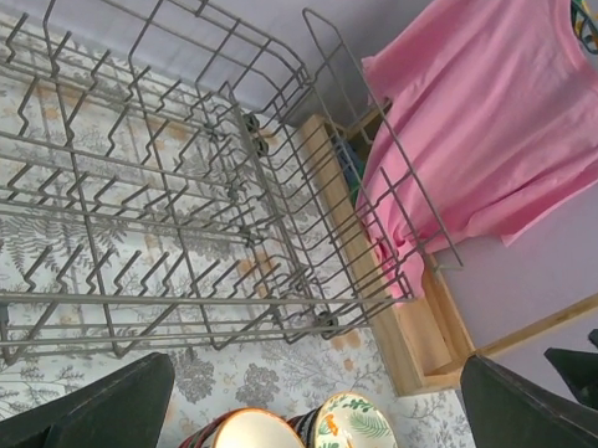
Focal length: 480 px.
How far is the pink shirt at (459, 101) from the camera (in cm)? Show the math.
Physical size ≈ 39.6 cm
Opposite edges: (413, 23), (532, 224)
Size in pixels = √((532 − 413)² + (224 − 23)²) = 234 px
Depth = focal length × physical size / size in pixels = 480 × 39.6 / 234 = 81.2 cm
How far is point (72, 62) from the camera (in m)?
0.638
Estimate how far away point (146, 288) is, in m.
0.544
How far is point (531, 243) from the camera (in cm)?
89.2
